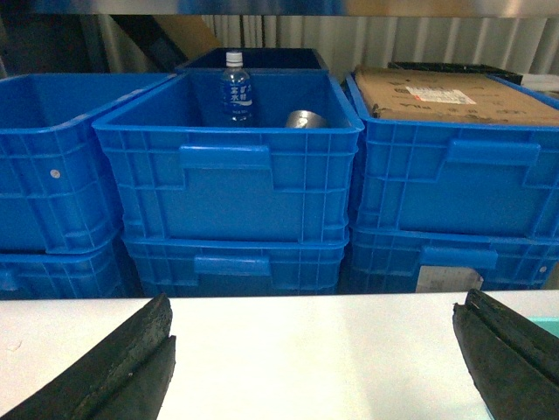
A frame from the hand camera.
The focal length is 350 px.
From the camera, how far is the bottle located at (235, 88), in millimetres?

670

Quick sanity check: point (514, 143) more than 200 millimetres out from the camera?

Yes

how far between point (15, 243) and point (514, 143)
Measure in millimetres.

623

Which is the more distant of point (217, 90) and point (280, 179)?

point (217, 90)

I'm wondering how far the bottle located at (235, 88) is from point (37, 345). Measure in millimetres.

510

Depth estimate for point (15, 243), please. Measure in millimetres.

441

